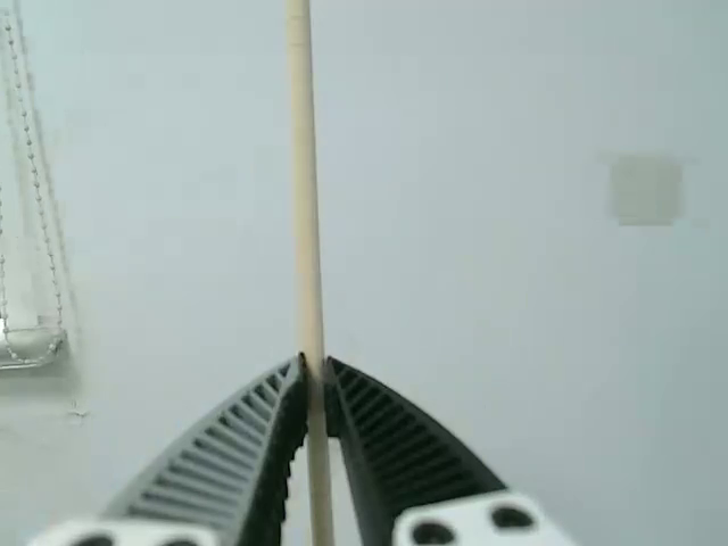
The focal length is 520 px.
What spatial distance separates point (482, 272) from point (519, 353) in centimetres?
8.3

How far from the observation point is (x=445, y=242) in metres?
0.43

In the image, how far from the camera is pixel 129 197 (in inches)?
16.53

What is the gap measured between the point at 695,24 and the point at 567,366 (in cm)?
29.1

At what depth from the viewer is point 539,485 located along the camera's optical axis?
0.49 meters

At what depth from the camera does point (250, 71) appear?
0.39 metres

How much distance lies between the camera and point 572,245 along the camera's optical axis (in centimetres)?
43.5

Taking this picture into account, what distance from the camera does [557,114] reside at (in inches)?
16.02

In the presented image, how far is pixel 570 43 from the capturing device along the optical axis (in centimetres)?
39.3

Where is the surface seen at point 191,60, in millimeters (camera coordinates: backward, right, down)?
(-390, -123, -159)

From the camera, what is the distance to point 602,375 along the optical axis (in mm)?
464

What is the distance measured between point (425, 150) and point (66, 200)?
292 millimetres

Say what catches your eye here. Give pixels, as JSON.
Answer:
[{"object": "chopstick", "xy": [298, 171]}]

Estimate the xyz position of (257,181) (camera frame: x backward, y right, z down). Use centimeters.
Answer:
(-41.8, -7.9, -7.4)

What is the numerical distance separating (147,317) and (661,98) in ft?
1.50
